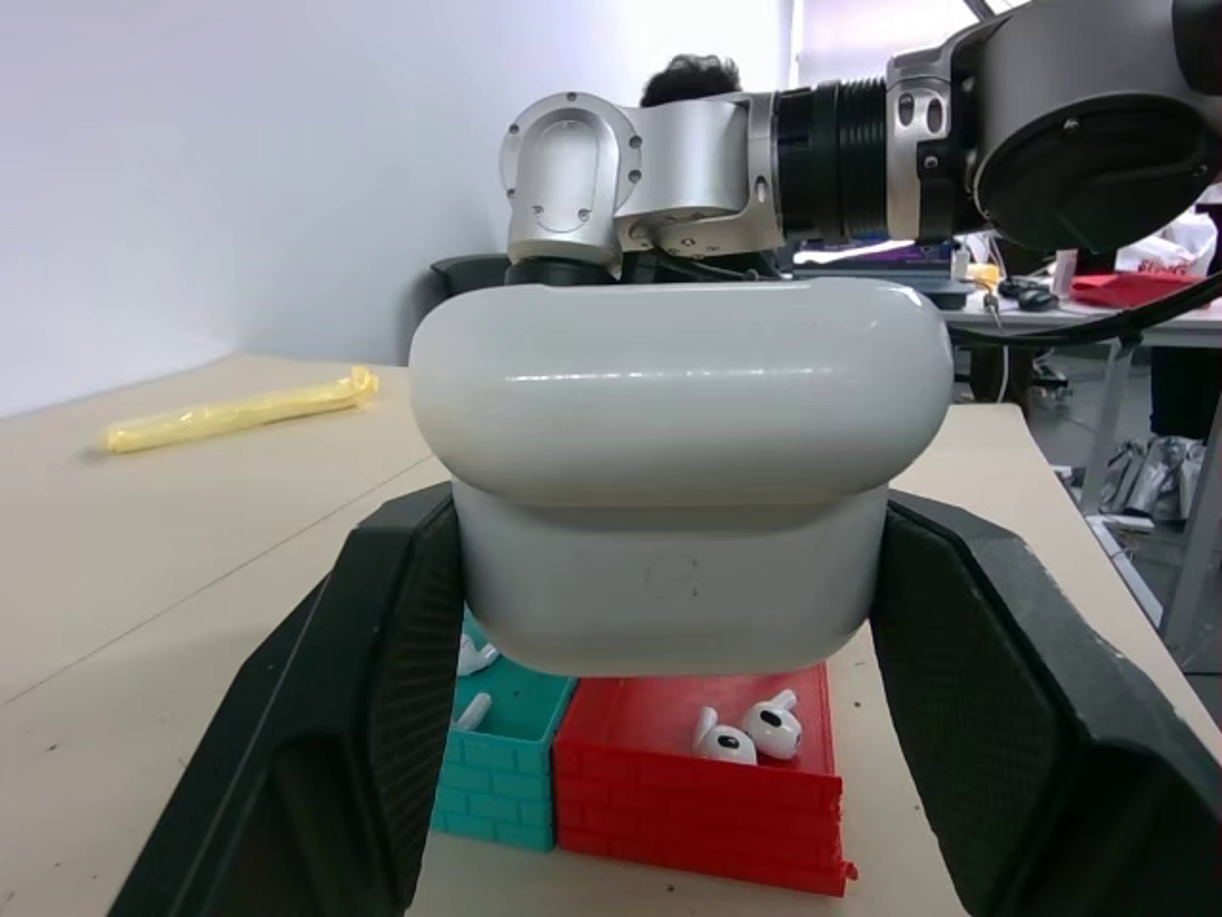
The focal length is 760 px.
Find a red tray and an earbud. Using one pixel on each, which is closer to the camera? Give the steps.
Red tray: pixel (638, 797), depth ≈ 20.6 cm
Earbud: pixel (770, 725), depth ≈ 23.3 cm
Comparison: 20.6 < 23.3
Answer: red tray
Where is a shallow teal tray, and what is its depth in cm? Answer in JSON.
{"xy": [493, 788], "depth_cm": 21.7}
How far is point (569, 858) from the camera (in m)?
0.219
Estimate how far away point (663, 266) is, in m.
0.296
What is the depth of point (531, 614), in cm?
8.9
